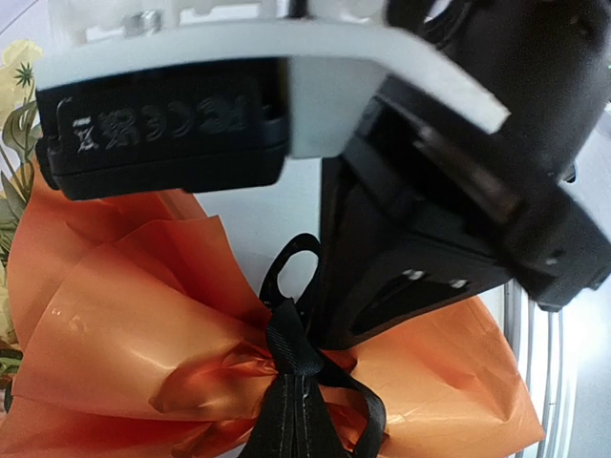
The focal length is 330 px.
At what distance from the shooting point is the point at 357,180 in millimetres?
84

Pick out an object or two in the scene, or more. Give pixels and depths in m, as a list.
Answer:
- crumpled paper (124, 324): 0.103 m
- ribbon (296, 343): 0.105 m

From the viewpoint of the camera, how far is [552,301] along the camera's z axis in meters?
0.06

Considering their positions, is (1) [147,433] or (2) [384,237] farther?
(1) [147,433]

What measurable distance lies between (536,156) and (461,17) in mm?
39

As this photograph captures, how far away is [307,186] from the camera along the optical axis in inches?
10.08

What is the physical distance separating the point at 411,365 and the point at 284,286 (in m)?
0.11

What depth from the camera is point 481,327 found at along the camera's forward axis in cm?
17.0

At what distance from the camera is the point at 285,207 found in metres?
0.25

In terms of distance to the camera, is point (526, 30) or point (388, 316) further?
point (388, 316)

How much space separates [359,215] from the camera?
0.08 meters

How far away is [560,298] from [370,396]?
0.263 ft

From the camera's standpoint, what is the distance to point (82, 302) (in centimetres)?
9.8

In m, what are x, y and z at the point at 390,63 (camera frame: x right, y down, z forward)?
(0.014, -0.025, 0.044)

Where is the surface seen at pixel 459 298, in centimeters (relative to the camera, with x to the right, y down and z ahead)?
(5.7, 2.6, 10.2)

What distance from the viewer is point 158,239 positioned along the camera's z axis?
142 mm

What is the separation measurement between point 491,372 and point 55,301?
0.22 m

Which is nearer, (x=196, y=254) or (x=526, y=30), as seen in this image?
(x=526, y=30)
